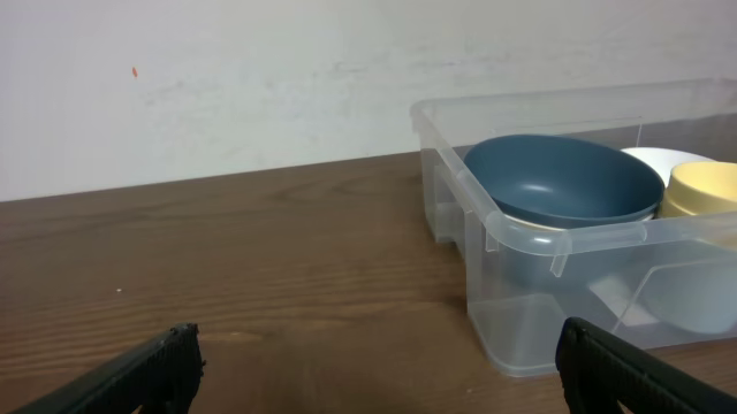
Q: quick check: the dark teal bowl located at (x=561, y=182) left or right of the tool tip
A: Right
Q: how much left or right till im lined up with the yellow bowl located at (x=703, y=185)
A: 22.4 centimeters to the right
Q: How far is the container located at (x=546, y=276) from the end of the gripper fingers?
A: 14.4 centimeters
